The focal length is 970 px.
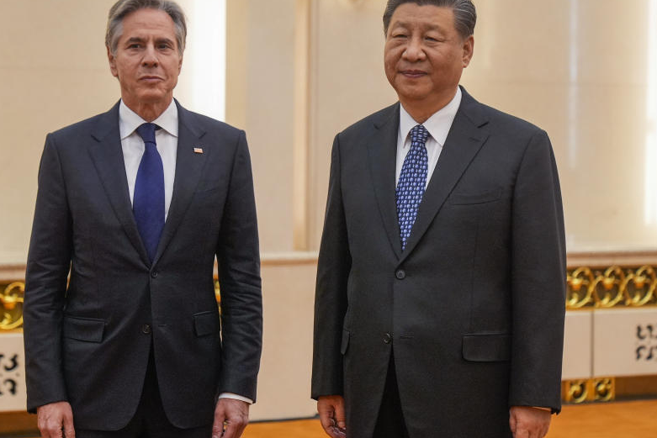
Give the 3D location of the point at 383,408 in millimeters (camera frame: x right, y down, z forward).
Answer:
(128, 446, 2285)

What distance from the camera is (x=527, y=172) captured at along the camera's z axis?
2243mm

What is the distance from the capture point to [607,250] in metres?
6.21

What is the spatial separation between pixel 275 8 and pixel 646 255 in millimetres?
2821

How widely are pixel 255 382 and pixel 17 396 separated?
3050mm

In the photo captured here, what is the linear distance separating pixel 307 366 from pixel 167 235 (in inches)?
134

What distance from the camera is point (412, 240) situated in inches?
88.5

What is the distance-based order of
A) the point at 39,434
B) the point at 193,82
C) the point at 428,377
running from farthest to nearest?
the point at 193,82, the point at 39,434, the point at 428,377

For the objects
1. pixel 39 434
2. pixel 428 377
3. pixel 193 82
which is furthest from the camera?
pixel 193 82

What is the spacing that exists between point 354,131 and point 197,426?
0.83 meters

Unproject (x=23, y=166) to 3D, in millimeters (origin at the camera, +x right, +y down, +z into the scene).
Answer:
(-1830, -314, 5811)

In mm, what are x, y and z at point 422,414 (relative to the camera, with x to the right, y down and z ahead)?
(215, 448, 2229)

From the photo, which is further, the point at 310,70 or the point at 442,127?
the point at 310,70

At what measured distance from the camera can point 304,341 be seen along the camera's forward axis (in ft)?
18.4

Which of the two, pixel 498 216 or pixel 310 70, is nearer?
pixel 498 216

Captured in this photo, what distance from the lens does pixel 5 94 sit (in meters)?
5.76

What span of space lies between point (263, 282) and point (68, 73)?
1.76 meters

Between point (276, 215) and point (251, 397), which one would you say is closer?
point (251, 397)

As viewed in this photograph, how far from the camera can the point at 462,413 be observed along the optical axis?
7.32 ft

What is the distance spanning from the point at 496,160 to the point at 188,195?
0.75m

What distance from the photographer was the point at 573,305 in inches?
242

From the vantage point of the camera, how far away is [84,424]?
233 centimetres

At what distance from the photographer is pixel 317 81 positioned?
6.05 meters
